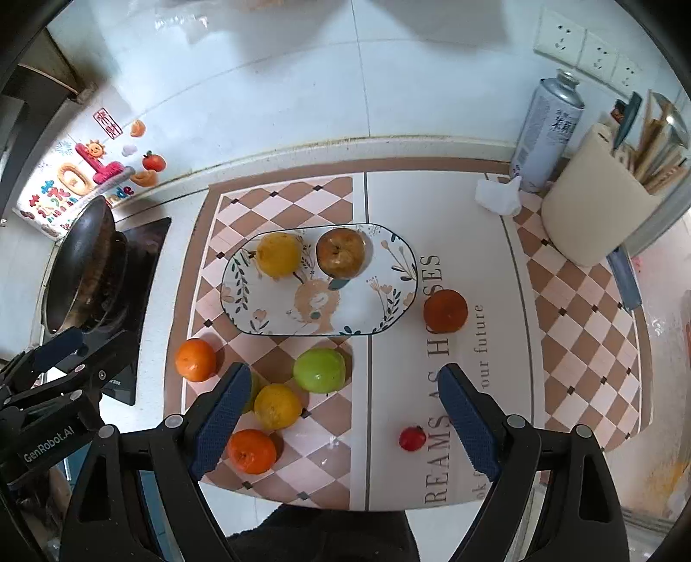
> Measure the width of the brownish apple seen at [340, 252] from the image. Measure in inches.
roughly 2.5 inches
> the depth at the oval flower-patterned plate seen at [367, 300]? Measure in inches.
roughly 14.0 inches
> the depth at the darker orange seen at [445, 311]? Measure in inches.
roughly 11.5 inches
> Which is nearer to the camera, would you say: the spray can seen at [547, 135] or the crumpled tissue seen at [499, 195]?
the spray can
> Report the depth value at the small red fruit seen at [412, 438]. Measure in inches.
roughly 10.7 inches
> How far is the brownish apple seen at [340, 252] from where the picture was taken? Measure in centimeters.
roughly 32.2 centimeters
